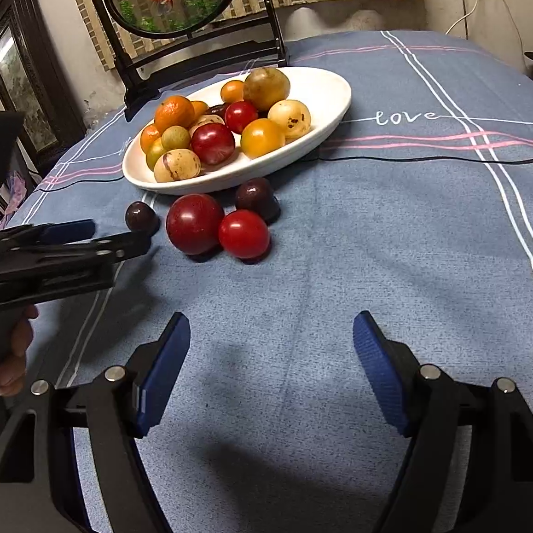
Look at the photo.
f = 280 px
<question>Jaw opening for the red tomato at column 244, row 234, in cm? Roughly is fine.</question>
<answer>Around 3cm.</answer>
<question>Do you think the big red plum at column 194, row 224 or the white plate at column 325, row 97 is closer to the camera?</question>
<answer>The big red plum.</answer>
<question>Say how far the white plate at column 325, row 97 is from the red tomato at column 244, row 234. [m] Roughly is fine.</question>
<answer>Around 0.20m.</answer>
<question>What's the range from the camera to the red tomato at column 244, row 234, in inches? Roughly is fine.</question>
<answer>Around 7in.</answer>
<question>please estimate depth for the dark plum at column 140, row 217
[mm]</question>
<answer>Around 216mm.</answer>
